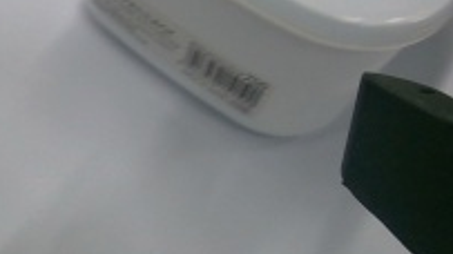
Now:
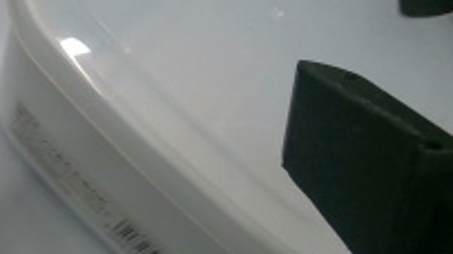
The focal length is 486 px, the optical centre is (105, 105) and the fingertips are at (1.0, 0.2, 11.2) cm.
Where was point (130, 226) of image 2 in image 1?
[197, 49]
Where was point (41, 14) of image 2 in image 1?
out of view
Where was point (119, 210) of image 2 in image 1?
[185, 35]
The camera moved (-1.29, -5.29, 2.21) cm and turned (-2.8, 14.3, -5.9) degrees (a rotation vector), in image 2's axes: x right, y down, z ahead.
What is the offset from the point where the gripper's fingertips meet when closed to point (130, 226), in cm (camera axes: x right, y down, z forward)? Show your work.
Same point in image 1: (197, 49)
Lens distortion: small
Corrected for the turn = (197, 49) rotated by (2.8, -14.3, 5.9) degrees = (81, 29)
Shift in y = 29 - 226 = -197 px
Pixels from centre = 29 - 105 = -76 px
Depth = (focal length * move down - pixels from centre * move ahead) / shift = (486 * (-5.29) - (-76) * 2.21) / (-197) = (-2570.94 - (-167.96)) / (-197) = -2402.98 / (-197) = 12.2 cm
Right of the camera = (x - centre x) * depth / focal length = (130 - 105) * 12.2 / 486 = 0.6 cm
Down from the camera = (y - centre y) * depth / focal length = (226 - 105) * 12.2 / 486 = 3.0 cm
Offset = (right, down, depth) - fingertips = (0.6, 3.0, 12.2) - (1.0, 0.2, 11.2) = (-0.4, 2.8, 1.0) cm
Between the fingers? no
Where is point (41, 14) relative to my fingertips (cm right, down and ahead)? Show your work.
Same point in image 1: out of view, so can't triangulate
Depth by eye: about 10.6 cm
Right of the camera = (x - centre x) * depth / focal length = (41 - 105) * 10.6 / 486 = -1.4 cm
Down from the camera = (y - centre y) * depth / focal length = (14 - 105) * 10.6 / 486 = -2.0 cm
Offset = (right, down, depth) - fingertips = (-1.4, -2.0, 10.6) - (1.0, 0.2, 11.2) = (-2.4, -2.2, -0.6) cm
Between the fingers? no
